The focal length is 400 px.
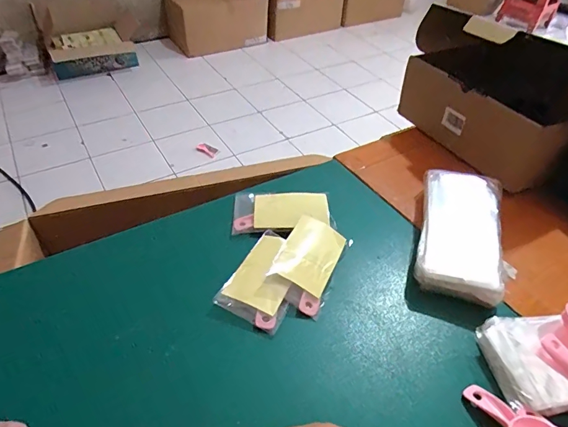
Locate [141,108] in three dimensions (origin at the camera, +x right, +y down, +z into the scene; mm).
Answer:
(-770, -566, 2178)

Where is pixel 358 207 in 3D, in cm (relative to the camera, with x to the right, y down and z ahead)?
(9.9, -0.8, 53.3)

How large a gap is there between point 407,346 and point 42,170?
6.395 feet

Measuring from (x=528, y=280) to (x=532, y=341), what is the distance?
4.10 inches

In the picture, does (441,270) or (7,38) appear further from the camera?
(7,38)

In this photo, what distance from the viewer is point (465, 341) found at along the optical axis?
0.399 meters

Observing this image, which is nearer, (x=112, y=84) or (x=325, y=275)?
(x=325, y=275)

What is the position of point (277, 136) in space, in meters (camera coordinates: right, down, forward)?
(-0.034, -0.398, 2.084)

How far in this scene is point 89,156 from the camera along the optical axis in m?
1.959

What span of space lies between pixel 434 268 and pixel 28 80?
2.594 meters

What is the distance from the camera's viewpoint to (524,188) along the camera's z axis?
1.830ft

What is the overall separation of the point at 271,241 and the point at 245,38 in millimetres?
2584

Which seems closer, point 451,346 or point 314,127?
point 451,346

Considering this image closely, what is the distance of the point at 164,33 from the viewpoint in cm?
255.8

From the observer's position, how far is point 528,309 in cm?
42.9

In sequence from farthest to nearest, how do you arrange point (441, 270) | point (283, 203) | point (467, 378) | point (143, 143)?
point (143, 143) > point (283, 203) > point (441, 270) > point (467, 378)

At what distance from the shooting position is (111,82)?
233.0cm

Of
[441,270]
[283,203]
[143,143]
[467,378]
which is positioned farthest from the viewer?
[143,143]

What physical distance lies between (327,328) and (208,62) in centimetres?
253.9

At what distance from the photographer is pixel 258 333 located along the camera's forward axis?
395 millimetres

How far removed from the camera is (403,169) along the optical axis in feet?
1.938

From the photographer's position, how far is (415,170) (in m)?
0.590

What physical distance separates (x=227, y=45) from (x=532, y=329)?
2.717 m
